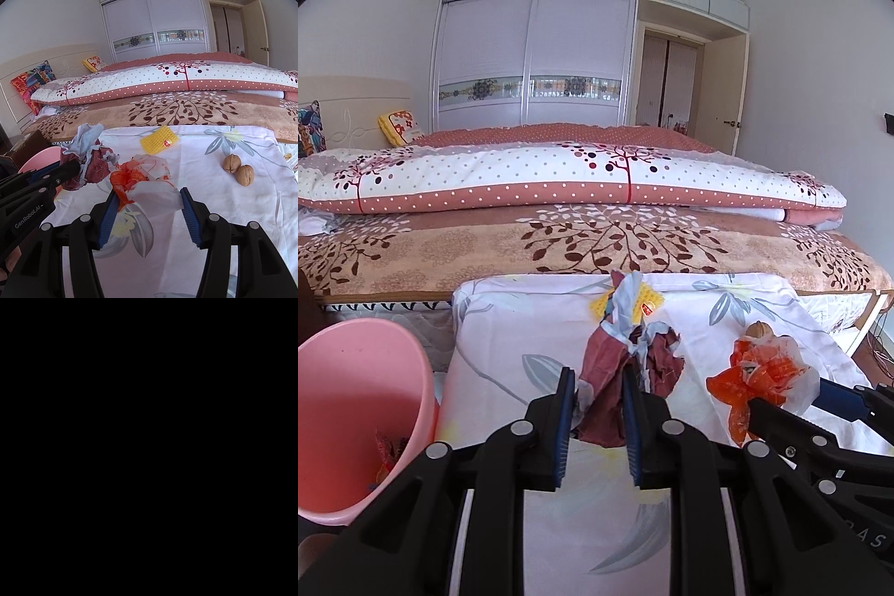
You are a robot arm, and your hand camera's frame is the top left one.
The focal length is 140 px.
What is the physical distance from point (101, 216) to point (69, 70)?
64.20 inches

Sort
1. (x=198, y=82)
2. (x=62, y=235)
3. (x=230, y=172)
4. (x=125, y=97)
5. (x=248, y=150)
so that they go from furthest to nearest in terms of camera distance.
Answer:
(x=125, y=97) > (x=198, y=82) > (x=248, y=150) > (x=230, y=172) > (x=62, y=235)

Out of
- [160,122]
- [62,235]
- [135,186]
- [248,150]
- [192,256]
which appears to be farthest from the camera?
[160,122]

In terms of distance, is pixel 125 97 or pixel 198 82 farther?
pixel 125 97

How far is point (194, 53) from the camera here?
191.8cm

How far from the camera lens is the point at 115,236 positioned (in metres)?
0.175

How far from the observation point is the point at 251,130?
0.294 m

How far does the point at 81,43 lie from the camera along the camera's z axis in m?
1.281

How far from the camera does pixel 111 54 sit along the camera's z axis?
2117 millimetres

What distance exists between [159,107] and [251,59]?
10.377 ft

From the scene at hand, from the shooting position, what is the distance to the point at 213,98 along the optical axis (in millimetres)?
458

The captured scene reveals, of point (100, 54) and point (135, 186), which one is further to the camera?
point (100, 54)

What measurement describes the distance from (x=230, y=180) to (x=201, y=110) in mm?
262

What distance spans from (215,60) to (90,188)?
1.440m

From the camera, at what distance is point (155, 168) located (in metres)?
0.109

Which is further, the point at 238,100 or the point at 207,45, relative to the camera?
the point at 207,45

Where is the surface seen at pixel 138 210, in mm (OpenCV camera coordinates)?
(-17, 97, 208)

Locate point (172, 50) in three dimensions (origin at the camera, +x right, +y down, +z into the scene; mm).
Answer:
(389, -1704, 1982)

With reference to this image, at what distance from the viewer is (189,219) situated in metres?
0.083

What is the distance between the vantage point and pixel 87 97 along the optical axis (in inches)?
24.56

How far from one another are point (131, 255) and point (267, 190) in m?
0.241

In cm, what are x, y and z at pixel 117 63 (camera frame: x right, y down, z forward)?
(-37.2, -101.2, 142.5)

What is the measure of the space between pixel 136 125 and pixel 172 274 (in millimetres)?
371
